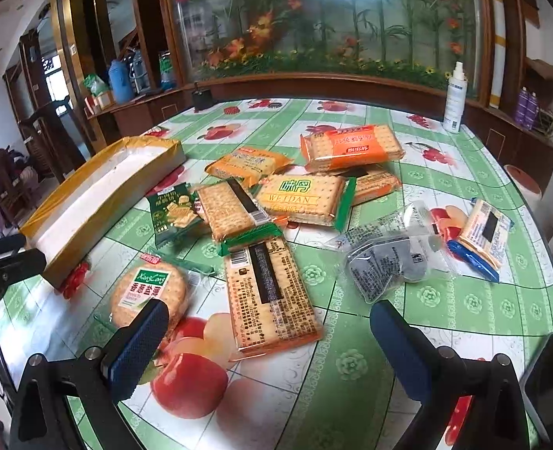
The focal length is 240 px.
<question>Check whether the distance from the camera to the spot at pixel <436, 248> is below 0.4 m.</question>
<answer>yes</answer>
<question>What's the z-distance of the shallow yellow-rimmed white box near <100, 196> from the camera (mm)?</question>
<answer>About 334 mm from the camera.</answer>
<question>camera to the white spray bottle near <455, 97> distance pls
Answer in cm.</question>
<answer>37.0 cm, roughly.</answer>
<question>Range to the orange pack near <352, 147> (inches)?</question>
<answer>It's about 10.0 in away.</answer>
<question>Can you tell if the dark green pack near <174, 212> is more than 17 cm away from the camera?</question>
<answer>yes</answer>
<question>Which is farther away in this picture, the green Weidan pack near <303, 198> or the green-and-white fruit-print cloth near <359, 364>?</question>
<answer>My answer is the green Weidan pack.</answer>
